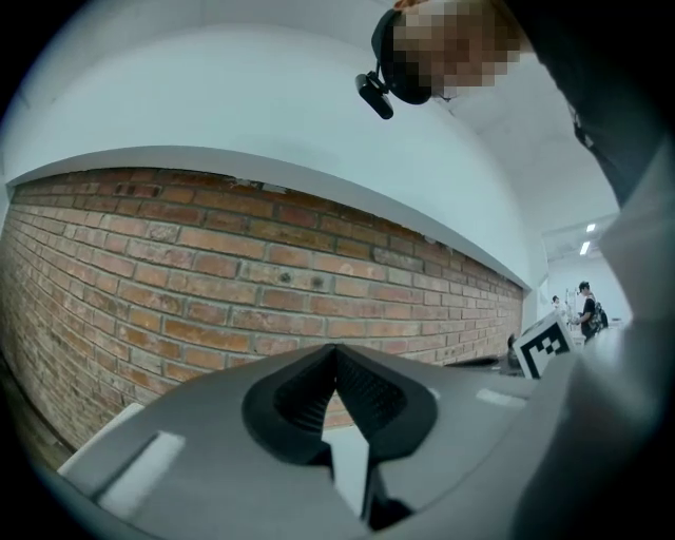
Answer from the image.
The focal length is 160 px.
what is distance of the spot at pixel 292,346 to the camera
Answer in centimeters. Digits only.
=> 36.2
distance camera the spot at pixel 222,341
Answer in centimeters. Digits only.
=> 30.5
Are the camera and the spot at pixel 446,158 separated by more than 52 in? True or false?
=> False.
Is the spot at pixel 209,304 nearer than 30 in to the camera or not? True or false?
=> True.
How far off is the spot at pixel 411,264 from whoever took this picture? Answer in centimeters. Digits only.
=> 53.6
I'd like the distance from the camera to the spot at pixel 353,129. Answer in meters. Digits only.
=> 0.353
